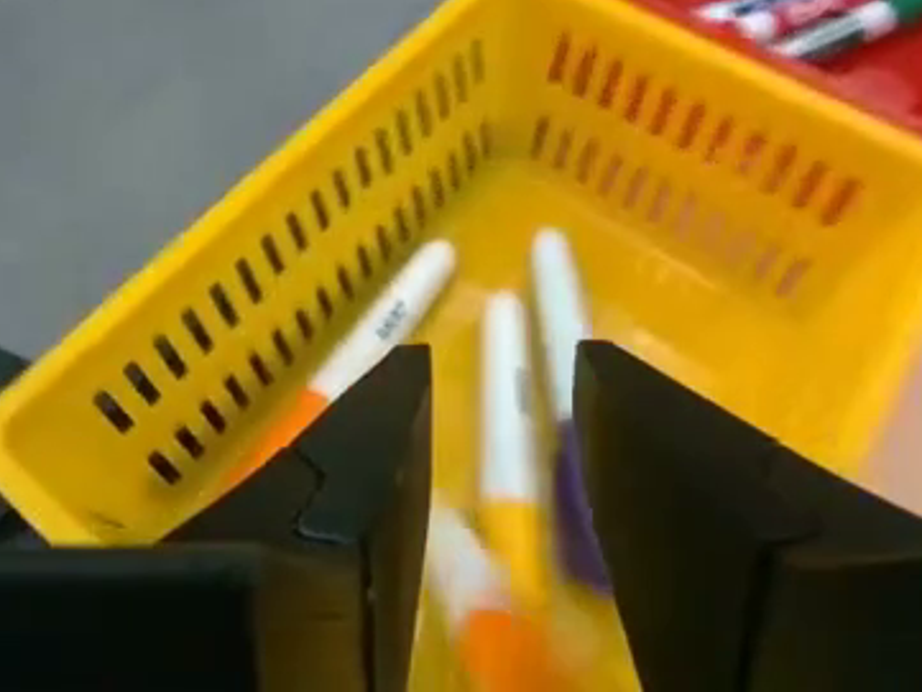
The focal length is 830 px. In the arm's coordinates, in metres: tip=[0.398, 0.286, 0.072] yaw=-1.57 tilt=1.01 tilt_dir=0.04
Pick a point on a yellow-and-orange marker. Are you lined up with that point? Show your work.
Yellow-and-orange marker: at (491, 501)
Going straight down, the gripper lands at: (512, 546)
Gap right in the picture ≈ -0.004 m
Gap up in the picture ≈ 0.009 m
Picture right, in the arm's axes = (cos(yaw), sin(yaw)) = (cos(-1.57), sin(-1.57)) = (0.001, -1.000)
Picture up, in the arm's axes = (-sin(yaw), cos(yaw)) = (1.000, 0.001)
Move = gap right × picture right + gap up × picture up = -0.004 × (0.001, -1.000) + 0.009 × (1.000, 0.001) = (0.009, 0.004) m
Target = tip + move = (0.398, 0.286) + (0.009, 0.004) = (0.407, 0.290) m
Distance to move = √(0.009² + 0.004²) = 0.010 m
Lined up (within 0.02 m)? 0.010 < 0.02, so yes
